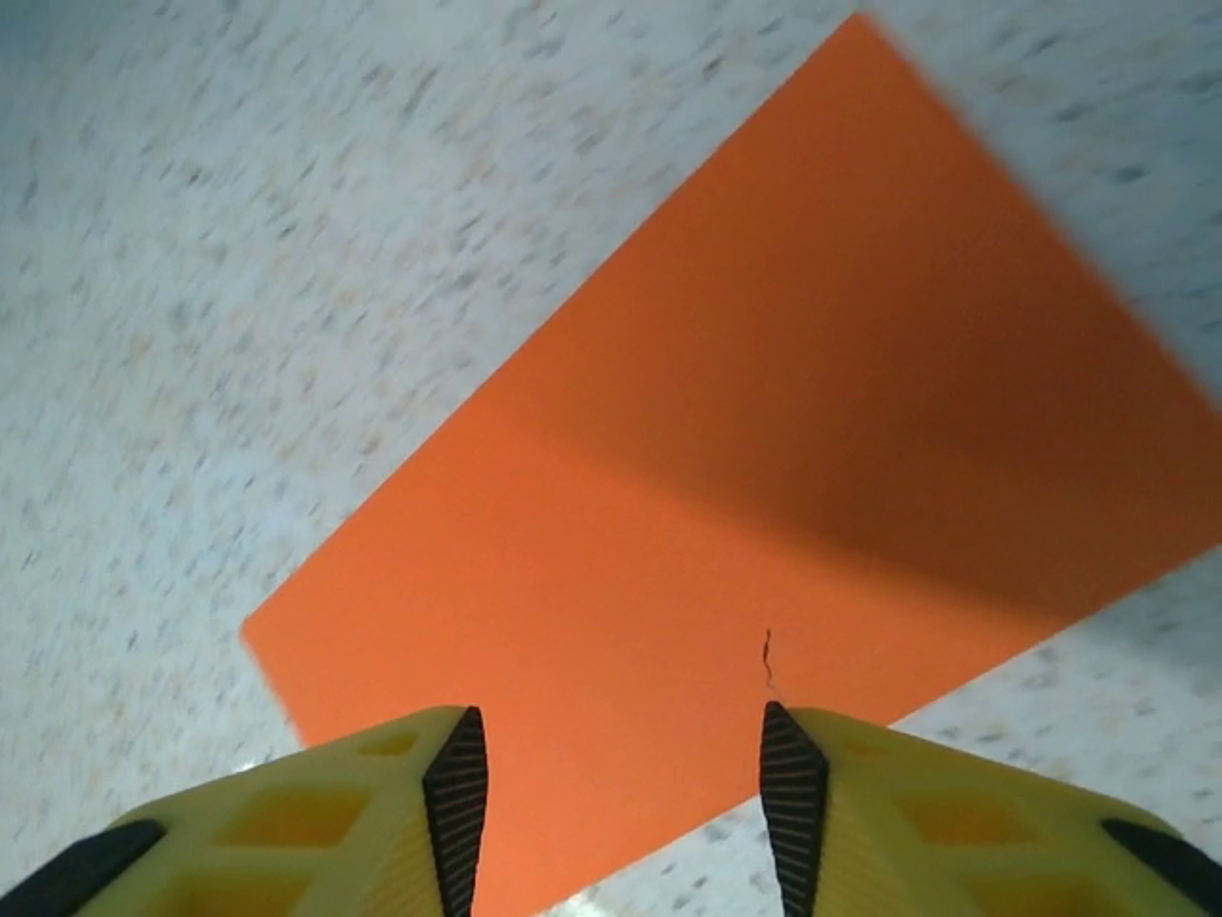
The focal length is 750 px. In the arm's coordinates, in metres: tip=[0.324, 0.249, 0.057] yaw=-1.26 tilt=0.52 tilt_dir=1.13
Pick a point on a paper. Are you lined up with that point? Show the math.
Paper: pixel (764, 476)
Where the gripper would land: (725, 625)
Offset right in the image ≈ 0.007 m
Offset up in the image ≈ 0.027 m
Image right, in the arm's axes = (cos(yaw), sin(yaw)) = (cos(-1.26), sin(-1.26)) = (0.306, -0.952)
Image up, in the arm's axes = (-sin(yaw), cos(yaw)) = (0.952, 0.306)
Move = offset right * image right + offset up * image up = 0.007 * (0.306, -0.952) + 0.027 * (0.952, 0.306) = (0.028, 0.002) m
Target = tip + move = (0.324, 0.249) + (0.028, 0.002) = (0.352, 0.251) m
Length of the move = sqrt(0.028^2 + 0.002^2) = 0.028 m
Lined up (within 0.02 m)? 0.028 >= 0.02, so no
